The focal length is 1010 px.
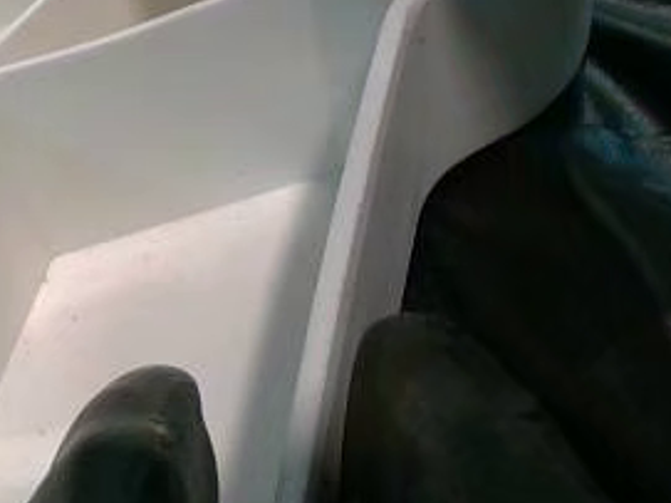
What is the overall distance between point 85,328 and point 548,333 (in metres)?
0.066

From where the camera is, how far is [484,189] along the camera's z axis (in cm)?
14.8

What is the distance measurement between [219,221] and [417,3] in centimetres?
4.7

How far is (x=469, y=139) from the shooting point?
0.485 ft

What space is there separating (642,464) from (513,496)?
0.054 meters

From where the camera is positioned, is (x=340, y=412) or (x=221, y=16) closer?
(x=340, y=412)

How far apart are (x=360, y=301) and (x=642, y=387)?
0.041m

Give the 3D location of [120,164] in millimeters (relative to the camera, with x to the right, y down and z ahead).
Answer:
(-32, -13, 148)

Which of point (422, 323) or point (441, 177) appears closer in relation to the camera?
point (422, 323)

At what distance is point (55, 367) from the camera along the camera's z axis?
5.66 inches

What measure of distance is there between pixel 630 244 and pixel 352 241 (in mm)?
51

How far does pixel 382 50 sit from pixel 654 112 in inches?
1.97

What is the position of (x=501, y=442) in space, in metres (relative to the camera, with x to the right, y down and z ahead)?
(0.012, 0.014, 0.074)

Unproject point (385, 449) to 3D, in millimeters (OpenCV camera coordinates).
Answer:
(4, 16, 82)

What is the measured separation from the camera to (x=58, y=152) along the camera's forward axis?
146 mm

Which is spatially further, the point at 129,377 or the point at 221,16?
the point at 221,16

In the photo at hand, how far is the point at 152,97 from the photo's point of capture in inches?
5.47

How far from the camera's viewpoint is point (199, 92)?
13.9 centimetres

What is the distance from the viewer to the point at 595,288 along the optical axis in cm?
13.4

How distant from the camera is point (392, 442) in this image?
0.081m

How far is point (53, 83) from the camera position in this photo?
0.452ft
